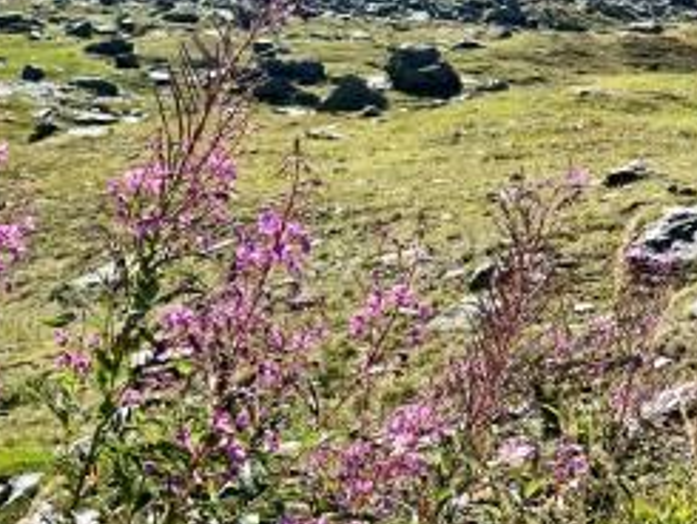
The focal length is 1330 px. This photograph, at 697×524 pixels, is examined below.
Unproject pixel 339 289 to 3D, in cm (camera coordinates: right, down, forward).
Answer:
(-19, 55, 2686)

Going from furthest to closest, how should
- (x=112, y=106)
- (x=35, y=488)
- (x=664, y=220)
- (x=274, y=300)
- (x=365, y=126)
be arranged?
(x=112, y=106) → (x=365, y=126) → (x=664, y=220) → (x=274, y=300) → (x=35, y=488)

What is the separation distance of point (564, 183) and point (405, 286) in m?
1.44

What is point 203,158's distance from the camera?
7.39 meters

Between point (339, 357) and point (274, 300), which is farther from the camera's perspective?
point (339, 357)

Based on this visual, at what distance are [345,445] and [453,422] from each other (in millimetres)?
877

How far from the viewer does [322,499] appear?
8.65m

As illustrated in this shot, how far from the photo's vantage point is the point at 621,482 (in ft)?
32.3

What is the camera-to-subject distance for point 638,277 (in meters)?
13.9

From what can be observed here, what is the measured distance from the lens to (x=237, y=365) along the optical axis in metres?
8.30

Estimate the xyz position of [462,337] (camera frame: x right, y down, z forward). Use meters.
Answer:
(1.81, 1.23, 21.90)

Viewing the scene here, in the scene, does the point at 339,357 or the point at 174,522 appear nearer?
the point at 174,522

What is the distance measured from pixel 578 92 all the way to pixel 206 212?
53.5m

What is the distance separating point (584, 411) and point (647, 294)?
2.65 meters

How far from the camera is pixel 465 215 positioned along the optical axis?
32.9 meters

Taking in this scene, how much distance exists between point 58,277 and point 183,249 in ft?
77.9

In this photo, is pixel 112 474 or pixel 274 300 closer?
pixel 112 474

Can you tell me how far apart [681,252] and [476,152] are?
69.1 feet

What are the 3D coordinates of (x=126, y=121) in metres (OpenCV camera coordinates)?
(-10.19, -6.49, 60.28)

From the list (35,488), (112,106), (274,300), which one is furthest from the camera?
(112,106)

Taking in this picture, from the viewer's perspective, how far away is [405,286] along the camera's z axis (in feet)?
34.2

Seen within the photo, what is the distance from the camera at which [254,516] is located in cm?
781

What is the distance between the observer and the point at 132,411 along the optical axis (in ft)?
25.1
